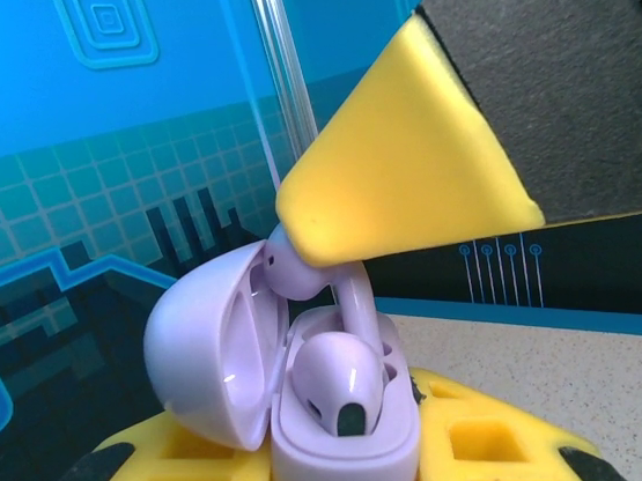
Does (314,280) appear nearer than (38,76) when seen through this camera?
Yes

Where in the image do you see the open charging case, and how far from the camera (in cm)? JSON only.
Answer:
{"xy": [344, 453], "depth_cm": 5.3}

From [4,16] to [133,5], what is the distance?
0.16 meters

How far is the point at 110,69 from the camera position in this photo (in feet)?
1.86

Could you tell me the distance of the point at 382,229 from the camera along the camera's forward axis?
7.1 cm

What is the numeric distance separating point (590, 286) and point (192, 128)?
0.61 meters

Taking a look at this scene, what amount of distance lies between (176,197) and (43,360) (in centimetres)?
25.4

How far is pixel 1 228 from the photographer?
0.48 meters

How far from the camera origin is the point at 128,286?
0.58 meters

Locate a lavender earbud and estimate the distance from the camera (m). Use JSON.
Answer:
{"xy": [297, 271], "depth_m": 0.079}

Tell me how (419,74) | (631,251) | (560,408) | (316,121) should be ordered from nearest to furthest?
(419,74), (560,408), (631,251), (316,121)

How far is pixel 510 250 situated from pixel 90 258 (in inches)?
22.84

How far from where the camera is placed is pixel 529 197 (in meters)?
0.06

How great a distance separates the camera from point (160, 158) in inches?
24.23

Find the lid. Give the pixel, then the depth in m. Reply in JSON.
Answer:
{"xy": [205, 343], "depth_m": 0.055}

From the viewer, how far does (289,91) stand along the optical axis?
768 mm

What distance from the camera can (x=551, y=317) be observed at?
647 mm

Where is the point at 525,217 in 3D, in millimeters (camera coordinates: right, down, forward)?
(28, -3, 60)

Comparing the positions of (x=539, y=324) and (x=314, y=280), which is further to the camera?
(x=539, y=324)

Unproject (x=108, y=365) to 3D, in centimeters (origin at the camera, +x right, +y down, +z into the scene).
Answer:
(-25.9, 15.3, 55.6)
